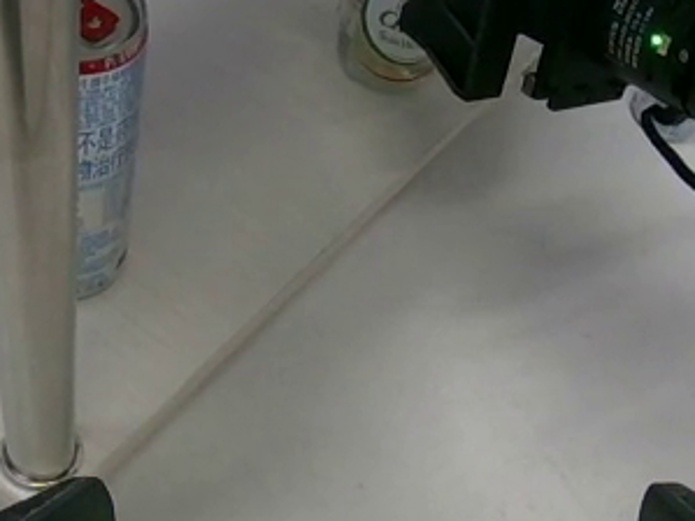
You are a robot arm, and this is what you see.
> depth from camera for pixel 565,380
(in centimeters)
50.7 cm
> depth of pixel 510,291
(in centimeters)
53.5 cm
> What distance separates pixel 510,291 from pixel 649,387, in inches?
3.9 in
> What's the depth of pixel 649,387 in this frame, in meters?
0.520 m
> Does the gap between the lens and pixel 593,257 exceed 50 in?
nope
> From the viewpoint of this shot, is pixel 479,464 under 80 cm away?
yep
